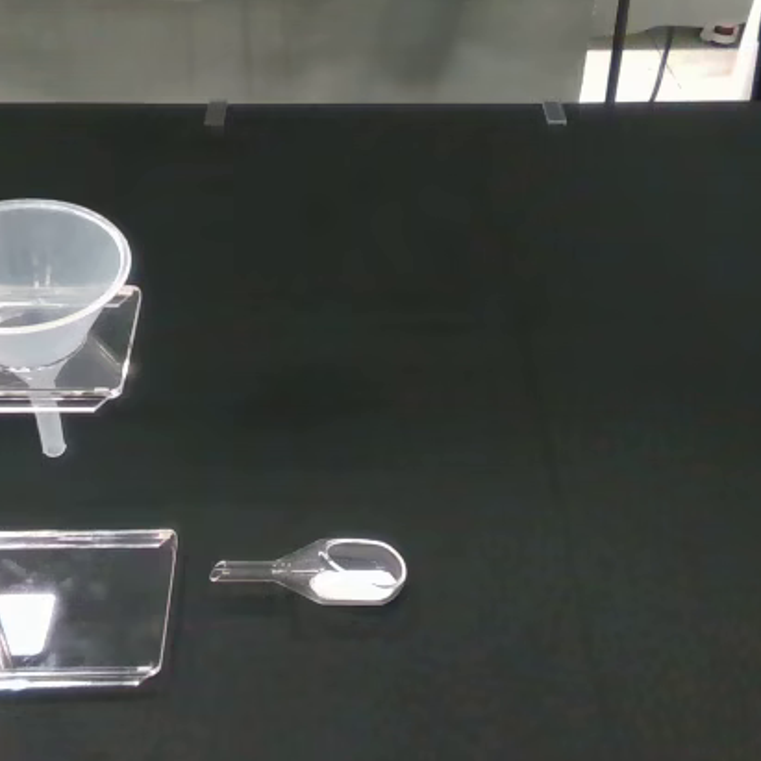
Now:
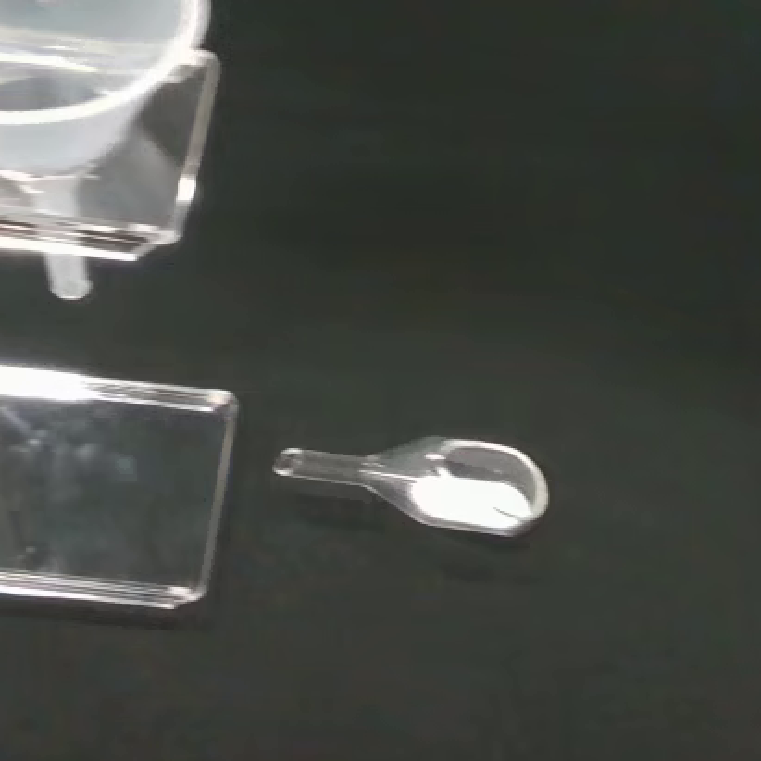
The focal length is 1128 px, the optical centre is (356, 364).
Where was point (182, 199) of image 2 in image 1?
[123, 372]
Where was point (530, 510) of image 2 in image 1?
[397, 583]
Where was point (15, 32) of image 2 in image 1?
[14, 287]
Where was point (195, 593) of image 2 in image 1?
[155, 668]
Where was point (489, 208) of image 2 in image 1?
[358, 383]
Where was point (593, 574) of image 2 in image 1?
[446, 627]
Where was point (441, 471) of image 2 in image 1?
[332, 564]
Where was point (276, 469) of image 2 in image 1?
[211, 577]
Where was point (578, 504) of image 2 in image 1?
[434, 581]
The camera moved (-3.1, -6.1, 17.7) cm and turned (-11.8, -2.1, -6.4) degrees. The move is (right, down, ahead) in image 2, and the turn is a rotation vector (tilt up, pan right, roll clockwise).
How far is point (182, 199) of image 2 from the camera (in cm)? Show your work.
In image 1: (123, 372)
Lens distortion: small
Corrected for the turn = (123, 372) rotated by (11.8, 2.1, 6.4) degrees = (175, 113)
Disparity in y = 113 - 199 = -86 px
Pixels from centre = 113 - 364 = -251 px
Depth = (focal length × move down - pixels from centre × move ahead) / disparity = (1128 × (-6.1) - (-251) × 17.7) / (-86) = (-6880.8 - (-4442.7)) / (-86) = -2438.1 / (-86) = 28.3 cm
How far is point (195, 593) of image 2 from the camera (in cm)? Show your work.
In image 1: (155, 668)
Lens distortion: small
Corrected for the turn = (155, 668) rotated by (11.8, 2.1, 6.4) degrees = (184, 407)
Disparity in y = 407 - 593 = -186 px
Pixels from centre = 407 - 364 = 43 px
Depth = (focal length × move down - pixels from centre × move ahead) / disparity = (1128 × (-6.1) - 43 × 17.7) / (-186) = (-6880.8 - 761.1) / (-186) = -7641.9 / (-186) = 41.1 cm
